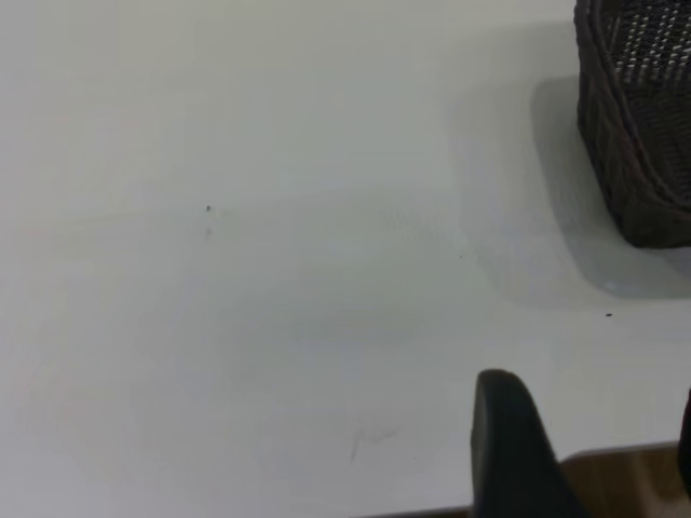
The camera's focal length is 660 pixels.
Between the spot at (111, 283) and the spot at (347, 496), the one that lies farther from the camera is the spot at (111, 283).
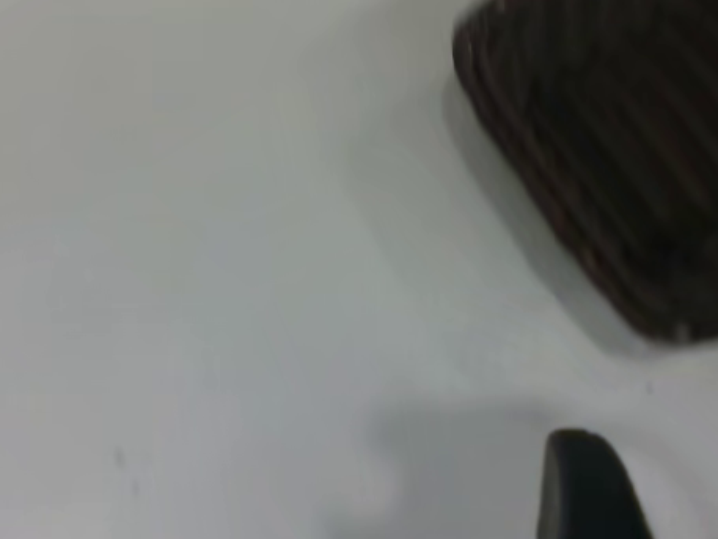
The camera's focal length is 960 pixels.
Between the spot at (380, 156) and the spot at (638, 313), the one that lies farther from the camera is the spot at (380, 156).
